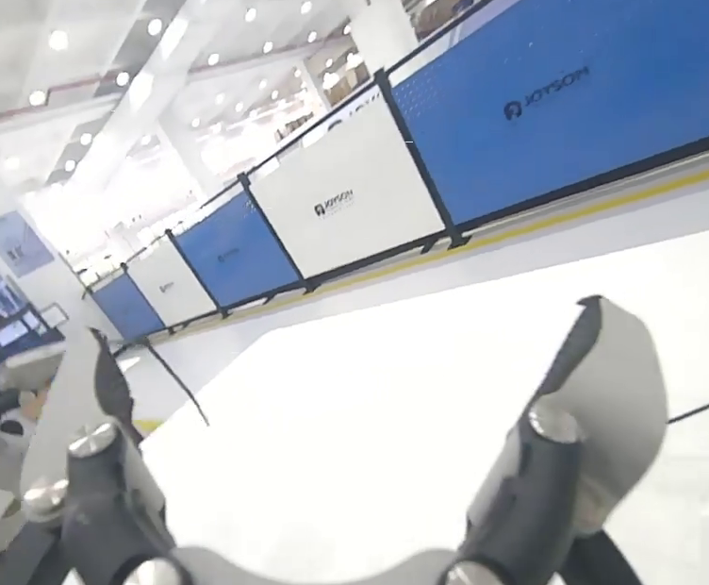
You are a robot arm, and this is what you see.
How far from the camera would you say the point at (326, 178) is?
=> 115.2 inches
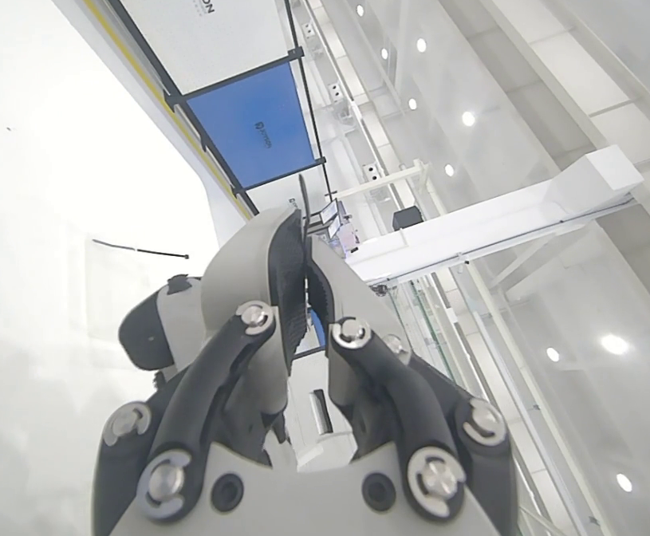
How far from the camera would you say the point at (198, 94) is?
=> 92.5 inches
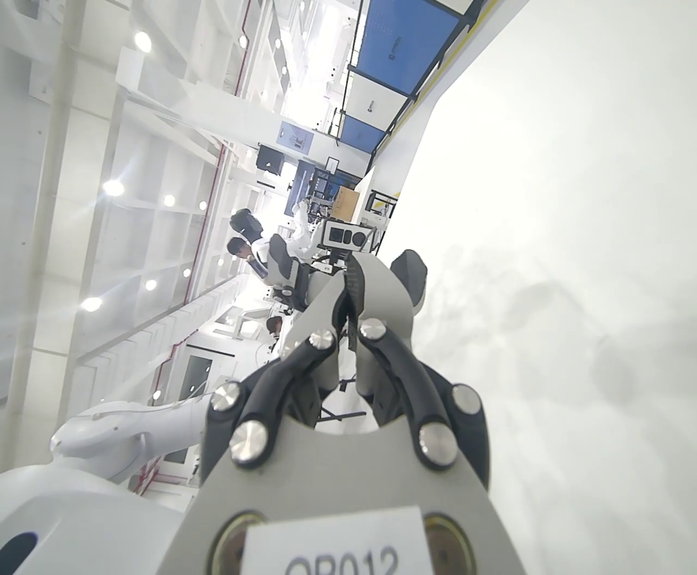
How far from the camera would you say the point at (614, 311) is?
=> 5.6 inches
